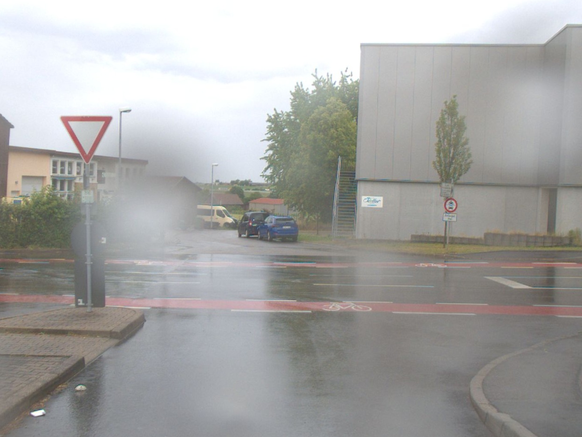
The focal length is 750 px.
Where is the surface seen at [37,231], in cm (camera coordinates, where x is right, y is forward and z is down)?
(-1062, 3086, 51)

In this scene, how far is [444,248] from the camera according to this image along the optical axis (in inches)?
1309

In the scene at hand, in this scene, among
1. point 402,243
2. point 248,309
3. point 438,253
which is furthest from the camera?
point 402,243

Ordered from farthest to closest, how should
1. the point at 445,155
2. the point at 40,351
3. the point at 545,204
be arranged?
1. the point at 545,204
2. the point at 445,155
3. the point at 40,351

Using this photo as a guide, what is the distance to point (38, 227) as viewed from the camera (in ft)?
102

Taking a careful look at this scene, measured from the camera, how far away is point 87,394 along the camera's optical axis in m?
6.99

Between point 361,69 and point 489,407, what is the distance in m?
38.6

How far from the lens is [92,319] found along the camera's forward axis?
1129 centimetres

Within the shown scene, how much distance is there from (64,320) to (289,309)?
4657 millimetres

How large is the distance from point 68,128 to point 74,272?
21792mm

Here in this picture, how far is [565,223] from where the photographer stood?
38.3 meters

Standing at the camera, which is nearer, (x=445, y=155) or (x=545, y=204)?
(x=445, y=155)

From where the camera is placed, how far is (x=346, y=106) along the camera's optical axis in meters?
73.4

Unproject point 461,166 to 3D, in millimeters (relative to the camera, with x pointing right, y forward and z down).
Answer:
(9620, 43484, -2786)

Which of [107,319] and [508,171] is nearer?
[107,319]

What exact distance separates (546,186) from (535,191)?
60.5 inches

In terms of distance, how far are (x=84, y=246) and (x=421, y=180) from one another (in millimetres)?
20270

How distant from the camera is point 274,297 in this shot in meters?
16.4

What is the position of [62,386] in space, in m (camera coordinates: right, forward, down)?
(-2.17, 7.03, 1.53)

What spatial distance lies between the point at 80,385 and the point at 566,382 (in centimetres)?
472

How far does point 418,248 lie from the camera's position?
33.6 metres

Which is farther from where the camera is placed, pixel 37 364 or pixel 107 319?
pixel 107 319

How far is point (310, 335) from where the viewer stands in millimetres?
10912
